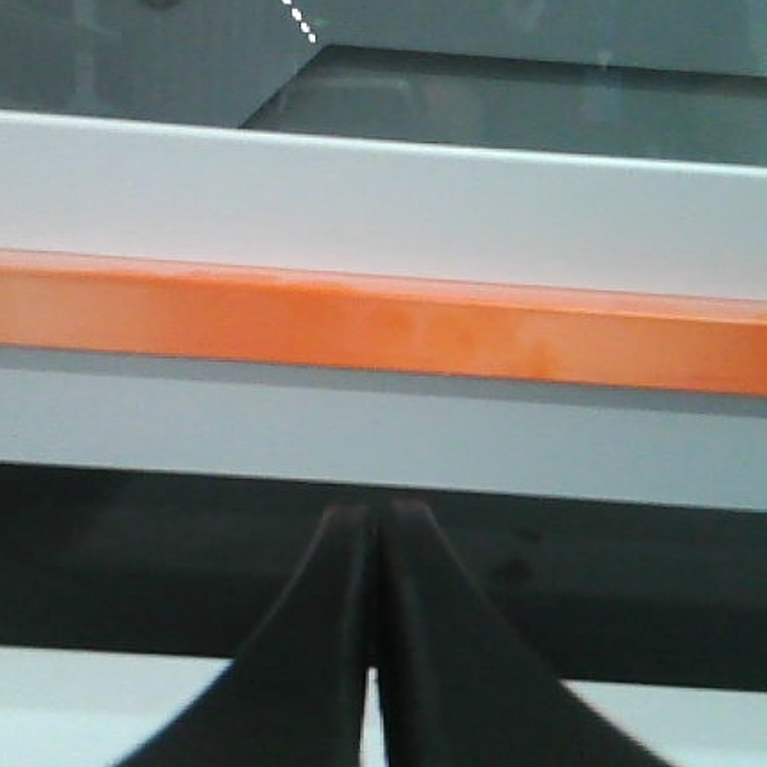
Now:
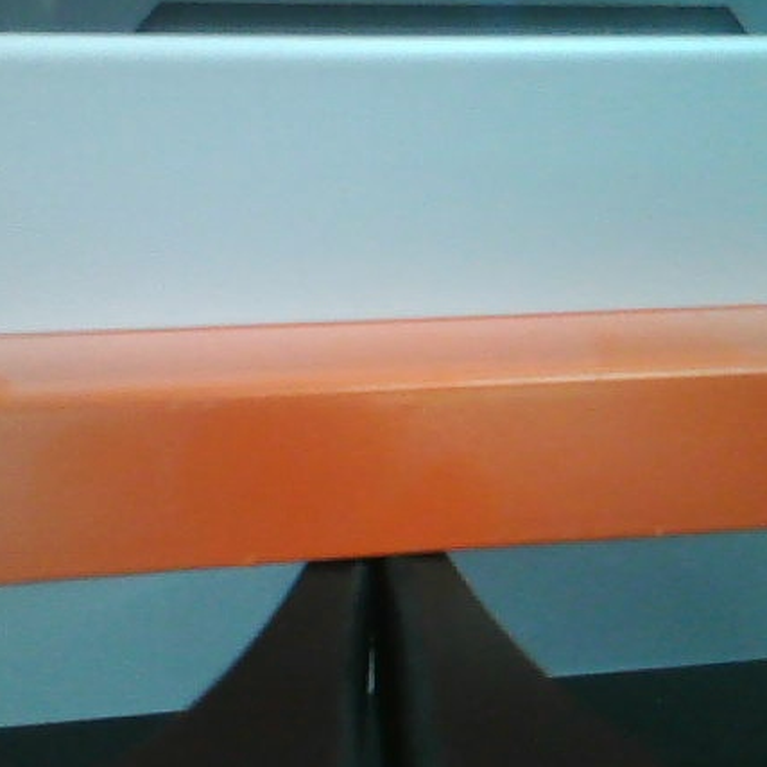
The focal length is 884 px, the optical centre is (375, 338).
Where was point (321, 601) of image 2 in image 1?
on the gripper
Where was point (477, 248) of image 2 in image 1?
[581, 240]
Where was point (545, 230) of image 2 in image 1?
[619, 234]
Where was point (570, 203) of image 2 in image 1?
[633, 221]
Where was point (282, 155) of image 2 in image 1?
[487, 182]
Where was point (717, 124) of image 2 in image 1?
[714, 187]
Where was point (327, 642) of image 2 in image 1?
on the gripper
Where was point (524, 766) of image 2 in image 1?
on the gripper
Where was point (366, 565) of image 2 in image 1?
on the gripper
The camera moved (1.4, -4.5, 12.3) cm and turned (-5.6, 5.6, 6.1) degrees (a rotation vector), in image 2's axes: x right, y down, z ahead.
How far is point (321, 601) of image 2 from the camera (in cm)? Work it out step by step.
Same point in image 1: it moves with the camera, so can't triangulate
Estimated depth ≈ 9.0 cm
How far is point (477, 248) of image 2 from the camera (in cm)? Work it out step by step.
Same point in image 1: (581, 240)
Lens distortion: small
Without the rotation = (581, 240) rotated by (5.6, -5.6, -6.1) degrees = (478, 137)
Shift in y = 137 − 248 = -111 px
Pixels from centre = 137 − 338 = -201 px
Depth = (focal length × move down − pixels from centre × move ahead) ÷ shift = (884 × (-4.5) − (-201) × 12.3) ÷ (-111) = (-3978 − (-2472.3)) ÷ (-111) = -1505.7 ÷ (-111) = 13.6 cm
